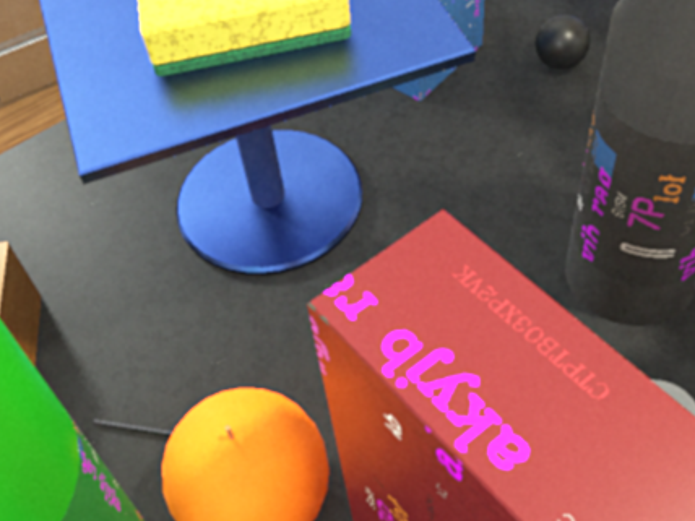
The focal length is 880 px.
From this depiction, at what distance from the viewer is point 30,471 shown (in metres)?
0.284

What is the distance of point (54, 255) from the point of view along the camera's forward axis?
588 millimetres

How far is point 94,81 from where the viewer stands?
40.2 centimetres

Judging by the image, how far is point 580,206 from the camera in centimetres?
48.7

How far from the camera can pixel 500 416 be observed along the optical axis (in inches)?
10.11

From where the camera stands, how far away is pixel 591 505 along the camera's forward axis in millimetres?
239

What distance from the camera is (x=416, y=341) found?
274mm

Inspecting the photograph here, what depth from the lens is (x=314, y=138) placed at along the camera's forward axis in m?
0.623

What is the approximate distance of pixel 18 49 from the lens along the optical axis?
1.599m
